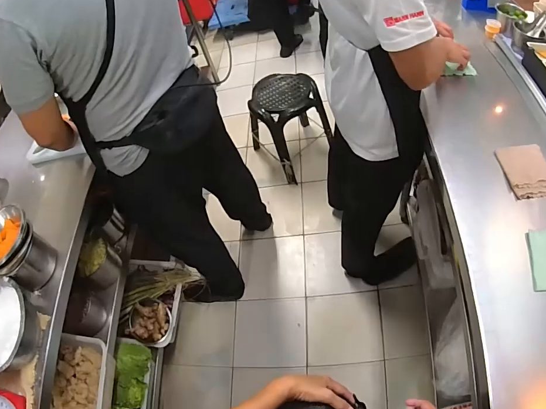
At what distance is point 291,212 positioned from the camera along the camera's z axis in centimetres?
181.3

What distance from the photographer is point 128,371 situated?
1091 millimetres

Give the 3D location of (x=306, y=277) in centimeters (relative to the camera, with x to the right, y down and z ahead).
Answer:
(14.9, 32.7, 158.2)

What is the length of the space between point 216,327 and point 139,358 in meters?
0.430

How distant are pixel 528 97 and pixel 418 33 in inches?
20.12

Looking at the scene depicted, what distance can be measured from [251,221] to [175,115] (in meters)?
0.977

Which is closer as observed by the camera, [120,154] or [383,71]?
[383,71]

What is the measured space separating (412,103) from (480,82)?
0.817ft

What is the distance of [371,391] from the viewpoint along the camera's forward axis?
1224 mm

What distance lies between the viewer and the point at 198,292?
144.5 cm

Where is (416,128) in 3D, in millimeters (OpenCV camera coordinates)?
(371, -191, 862)

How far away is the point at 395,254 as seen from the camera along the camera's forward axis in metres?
1.466

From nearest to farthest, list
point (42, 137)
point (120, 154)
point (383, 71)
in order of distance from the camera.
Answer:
1. point (42, 137)
2. point (383, 71)
3. point (120, 154)

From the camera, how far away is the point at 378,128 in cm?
83.6

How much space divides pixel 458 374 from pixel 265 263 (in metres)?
0.991

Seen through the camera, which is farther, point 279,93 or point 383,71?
point 279,93

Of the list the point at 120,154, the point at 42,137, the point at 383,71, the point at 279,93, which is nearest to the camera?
the point at 42,137

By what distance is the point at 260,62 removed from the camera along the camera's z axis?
8.887 ft

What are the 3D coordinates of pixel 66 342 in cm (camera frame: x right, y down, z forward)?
(-64.7, 44.6, 93.9)

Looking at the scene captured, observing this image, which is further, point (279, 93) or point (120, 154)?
point (279, 93)

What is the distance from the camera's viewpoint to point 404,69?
1.997ft

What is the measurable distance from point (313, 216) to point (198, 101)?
1027mm

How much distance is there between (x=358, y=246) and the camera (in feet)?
4.466
